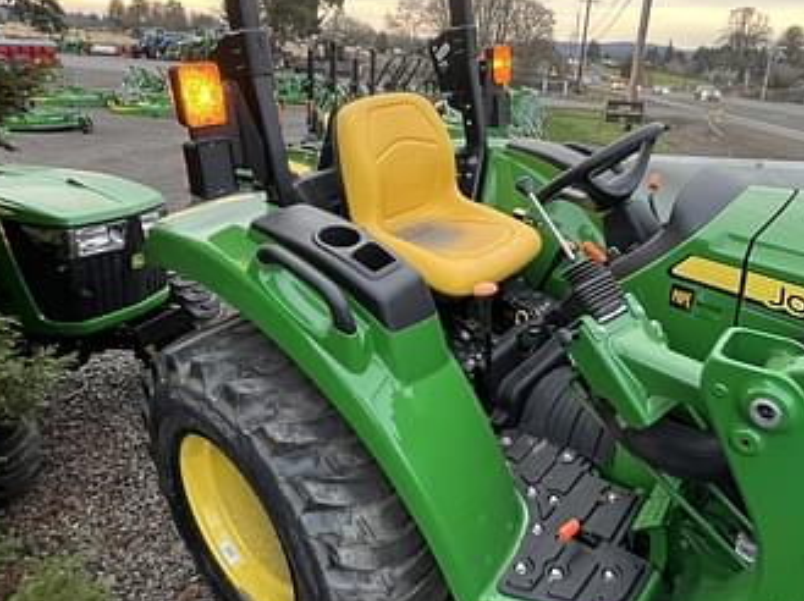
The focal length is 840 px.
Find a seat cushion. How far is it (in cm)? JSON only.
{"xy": [423, 196], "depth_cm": 236.5}
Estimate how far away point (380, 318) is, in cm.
166.1
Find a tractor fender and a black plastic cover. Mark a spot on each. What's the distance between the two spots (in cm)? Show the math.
Tractor fender: at (367, 392), depth ≈ 164.0 cm
Black plastic cover: at (350, 262), depth ≈ 171.4 cm
Difference in the image plane ≈ 25.2 cm
Depth difference = 171.4 − 164.0 = 7.4 cm
Straight-line distance = √(difference in the image plane² + depth difference²) = √(25.2² + 7.4²) = 26.3 cm
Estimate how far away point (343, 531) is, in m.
1.647
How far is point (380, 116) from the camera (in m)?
2.229
